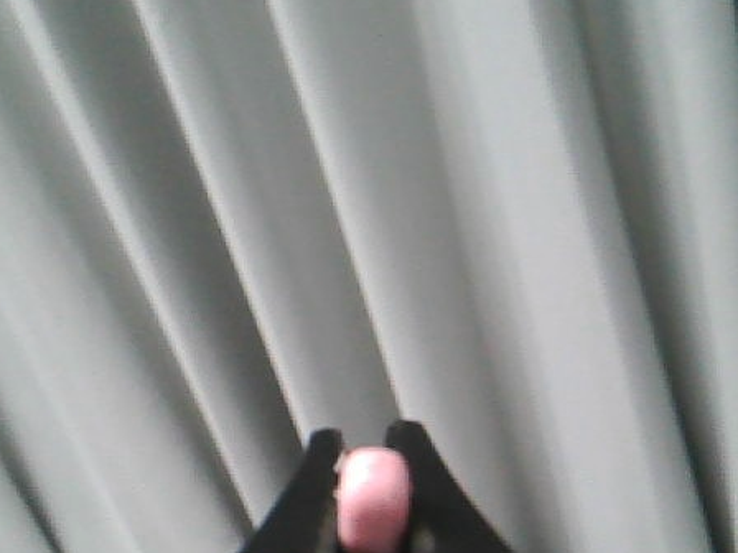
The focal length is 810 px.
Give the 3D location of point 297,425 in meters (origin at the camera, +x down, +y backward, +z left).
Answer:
(0.111, -0.603, 0.053)

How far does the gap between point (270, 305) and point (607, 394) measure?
0.761 feet

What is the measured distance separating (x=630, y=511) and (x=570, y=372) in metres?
0.10

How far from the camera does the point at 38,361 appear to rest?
2.112 feet

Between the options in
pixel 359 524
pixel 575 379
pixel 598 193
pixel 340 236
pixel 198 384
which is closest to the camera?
pixel 359 524

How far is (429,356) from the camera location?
55.1 cm

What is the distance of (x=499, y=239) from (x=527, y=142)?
75mm

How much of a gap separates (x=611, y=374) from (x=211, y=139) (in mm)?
296

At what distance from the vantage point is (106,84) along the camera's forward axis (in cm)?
54.1

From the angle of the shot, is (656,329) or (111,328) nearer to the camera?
(656,329)

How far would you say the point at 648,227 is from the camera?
0.50 meters

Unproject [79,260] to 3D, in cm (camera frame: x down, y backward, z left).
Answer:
(-1.2, -61.1, 21.8)

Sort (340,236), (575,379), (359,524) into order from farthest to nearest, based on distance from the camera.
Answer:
(340,236), (575,379), (359,524)

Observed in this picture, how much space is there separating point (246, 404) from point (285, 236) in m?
0.14

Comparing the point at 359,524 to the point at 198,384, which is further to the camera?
the point at 198,384

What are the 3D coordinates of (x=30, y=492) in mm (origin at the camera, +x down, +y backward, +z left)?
(196, -739, 306)

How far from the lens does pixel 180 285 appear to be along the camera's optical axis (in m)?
0.58

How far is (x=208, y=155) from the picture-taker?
0.53 m

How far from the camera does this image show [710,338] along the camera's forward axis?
510 millimetres

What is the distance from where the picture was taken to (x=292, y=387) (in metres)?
0.59

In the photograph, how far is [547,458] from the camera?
0.59 metres

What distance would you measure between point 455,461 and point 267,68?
0.30 meters

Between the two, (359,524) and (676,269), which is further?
(676,269)
